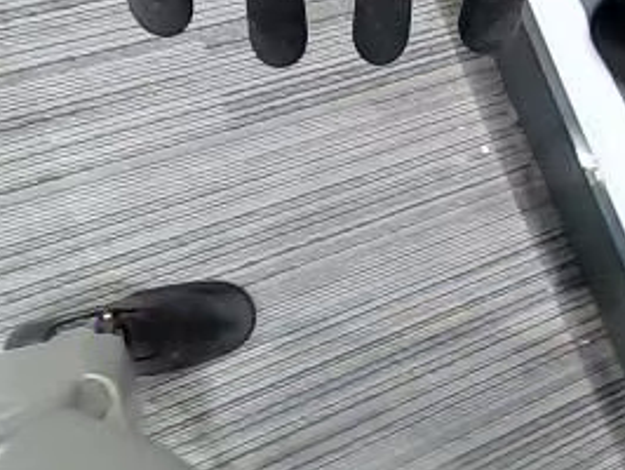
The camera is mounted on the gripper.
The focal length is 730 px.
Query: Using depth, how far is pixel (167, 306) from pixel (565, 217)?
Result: 338 mm
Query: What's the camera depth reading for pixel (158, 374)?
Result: 570 mm
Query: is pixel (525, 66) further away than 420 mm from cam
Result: Yes
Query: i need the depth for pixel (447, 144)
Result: 637 mm
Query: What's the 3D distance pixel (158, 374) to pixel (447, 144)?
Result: 306 mm
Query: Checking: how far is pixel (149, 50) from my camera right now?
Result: 600 mm
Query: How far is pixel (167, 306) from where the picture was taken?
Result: 544 mm
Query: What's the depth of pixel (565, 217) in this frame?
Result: 623 mm
